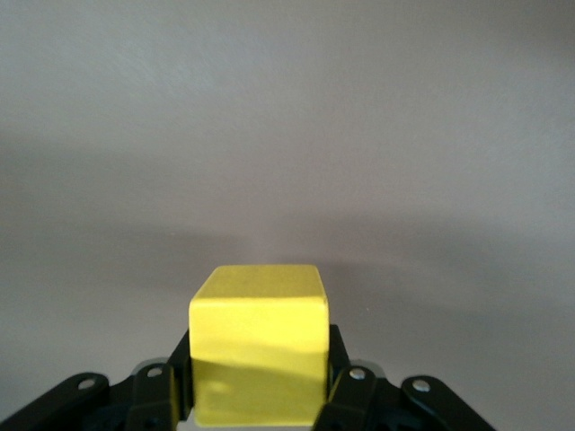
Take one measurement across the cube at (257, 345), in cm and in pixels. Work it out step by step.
Actual size ~ 5.0 cm
Endpoints: (190, 346), (328, 344)
Apparent size = sqrt((328 - 190)**2 + (346 - 344)**2) = 138 px
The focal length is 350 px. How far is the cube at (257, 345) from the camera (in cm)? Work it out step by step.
Distance = focal length * actual size / apparent size = 350 * 5.0 / 138 = 12.7 cm
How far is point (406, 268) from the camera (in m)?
0.258
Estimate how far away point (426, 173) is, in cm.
24.4
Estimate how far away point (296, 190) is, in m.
0.252
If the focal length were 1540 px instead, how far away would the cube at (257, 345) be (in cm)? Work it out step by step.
Distance = focal length * actual size / apparent size = 1540 * 5.0 / 138 = 55.8 cm
